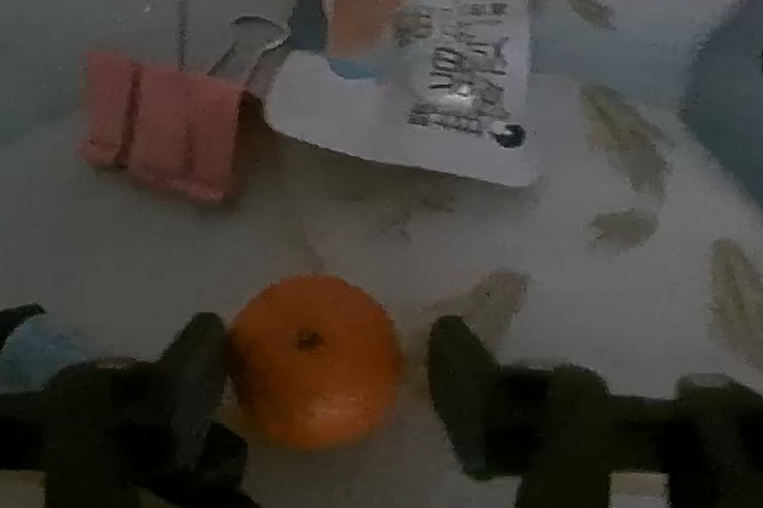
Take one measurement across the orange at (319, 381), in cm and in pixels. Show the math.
Physical size ≈ 3.6 cm
Opposite edges: (300, 275), (332, 448)
Size in pixels = √((332 − 300)² + (448 − 275)²) = 176 px
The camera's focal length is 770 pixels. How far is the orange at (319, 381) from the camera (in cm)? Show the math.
Depth = focal length × physical size ÷ size in pixels = 770 × 3.6 ÷ 176 = 15.8 cm
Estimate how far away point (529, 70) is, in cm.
21.1
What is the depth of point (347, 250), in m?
0.19
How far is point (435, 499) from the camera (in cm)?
15.3
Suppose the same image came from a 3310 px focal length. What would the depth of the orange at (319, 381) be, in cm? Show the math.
Depth = focal length × physical size ÷ size in pixels = 3310 × 3.6 ÷ 176 = 67.7 cm
